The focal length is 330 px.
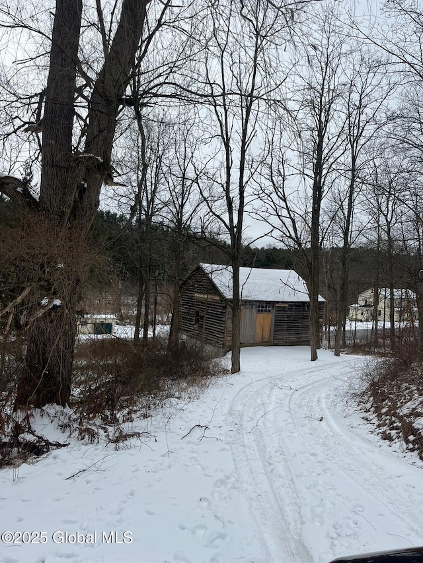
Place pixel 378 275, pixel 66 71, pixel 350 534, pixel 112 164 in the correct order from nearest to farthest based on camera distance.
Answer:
pixel 350 534 < pixel 66 71 < pixel 112 164 < pixel 378 275

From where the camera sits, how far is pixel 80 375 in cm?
813

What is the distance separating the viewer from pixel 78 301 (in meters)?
6.42

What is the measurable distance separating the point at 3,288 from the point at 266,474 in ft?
15.6

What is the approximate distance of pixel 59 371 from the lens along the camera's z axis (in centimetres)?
609

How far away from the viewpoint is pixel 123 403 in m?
7.12

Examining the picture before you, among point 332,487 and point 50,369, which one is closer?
point 332,487

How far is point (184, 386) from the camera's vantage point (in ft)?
30.2

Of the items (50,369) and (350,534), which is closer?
(350,534)

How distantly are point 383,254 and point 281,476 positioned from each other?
23.7 m

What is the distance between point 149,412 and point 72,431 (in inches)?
67.9

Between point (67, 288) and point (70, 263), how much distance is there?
425mm

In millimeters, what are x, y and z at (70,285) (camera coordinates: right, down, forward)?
(-2393, 67, 5609)

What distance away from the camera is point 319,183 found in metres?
16.4

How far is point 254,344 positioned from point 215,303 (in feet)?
11.8

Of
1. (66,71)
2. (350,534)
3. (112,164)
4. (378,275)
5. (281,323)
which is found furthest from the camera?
(378,275)

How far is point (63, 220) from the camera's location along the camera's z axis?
229 inches

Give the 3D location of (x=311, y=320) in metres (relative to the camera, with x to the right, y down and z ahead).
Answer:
(5.26, 2.05, 17.38)

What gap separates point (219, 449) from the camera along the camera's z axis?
5152 millimetres

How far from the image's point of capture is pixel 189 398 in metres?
8.02

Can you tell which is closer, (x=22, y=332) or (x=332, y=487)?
(x=332, y=487)

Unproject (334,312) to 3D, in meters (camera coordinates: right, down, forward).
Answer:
(14.76, 3.74, 39.81)

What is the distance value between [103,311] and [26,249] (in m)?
3.14
